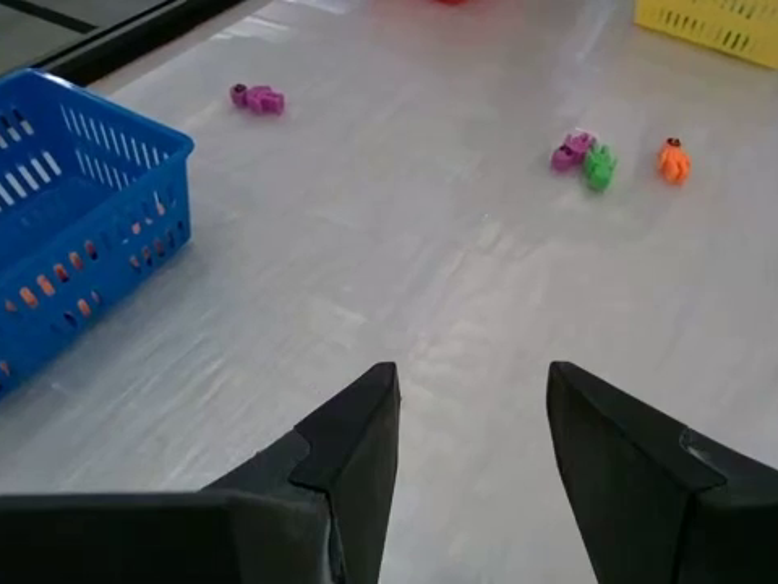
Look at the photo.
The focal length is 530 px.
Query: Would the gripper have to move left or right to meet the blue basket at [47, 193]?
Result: left
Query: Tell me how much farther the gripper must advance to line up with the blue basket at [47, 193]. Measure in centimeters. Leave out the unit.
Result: 16.3
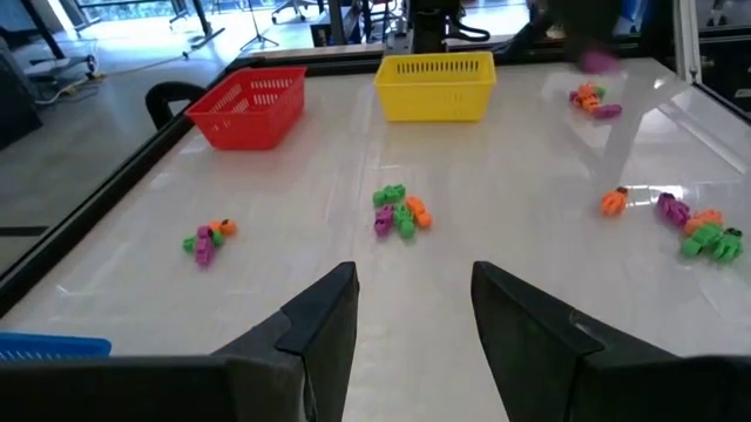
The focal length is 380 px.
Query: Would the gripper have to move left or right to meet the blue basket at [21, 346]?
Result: left
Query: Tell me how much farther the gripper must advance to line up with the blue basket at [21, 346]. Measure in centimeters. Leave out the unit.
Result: 7.2
